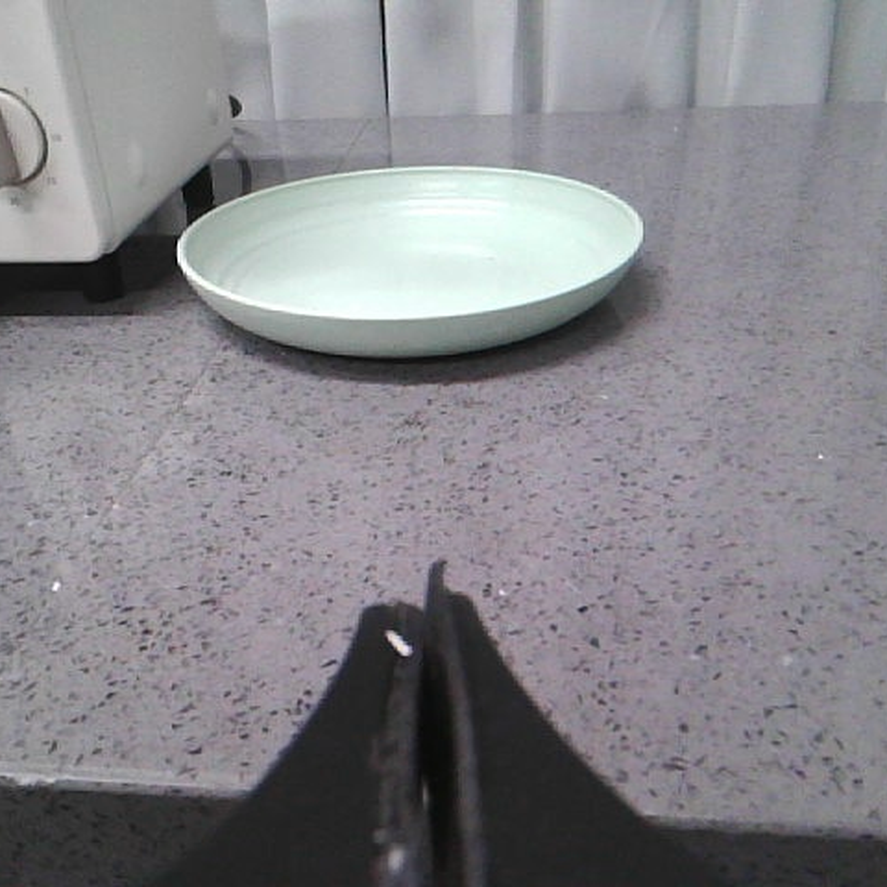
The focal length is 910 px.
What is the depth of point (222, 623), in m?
0.223
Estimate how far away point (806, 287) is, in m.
0.386
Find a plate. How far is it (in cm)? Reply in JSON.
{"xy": [411, 259], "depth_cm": 42.6}
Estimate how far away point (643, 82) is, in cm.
69.6
